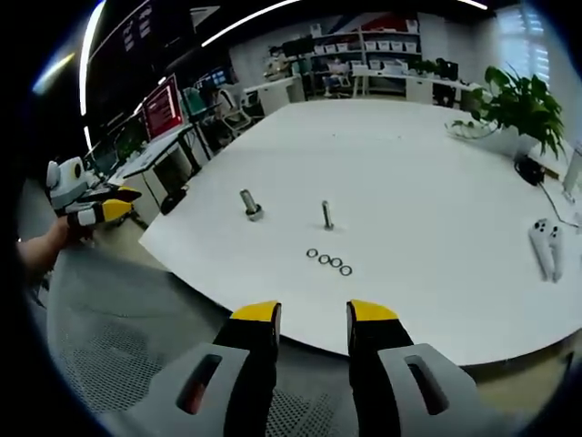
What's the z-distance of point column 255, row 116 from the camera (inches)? Roughly 132.7 inches.
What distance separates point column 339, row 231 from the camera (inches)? Its depth is about 12.8 inches.
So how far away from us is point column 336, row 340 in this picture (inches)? Somewhere near 8.0 inches.
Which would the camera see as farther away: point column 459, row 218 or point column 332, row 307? Point column 459, row 218 sits farther back.
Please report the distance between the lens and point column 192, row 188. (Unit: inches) Close to 22.8 inches.
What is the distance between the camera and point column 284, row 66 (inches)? The depth is 124.3 inches.
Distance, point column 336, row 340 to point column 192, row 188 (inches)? Best guess: 24.7 inches.
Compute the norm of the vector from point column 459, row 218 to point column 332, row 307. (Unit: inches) Somewhere around 11.3 inches.
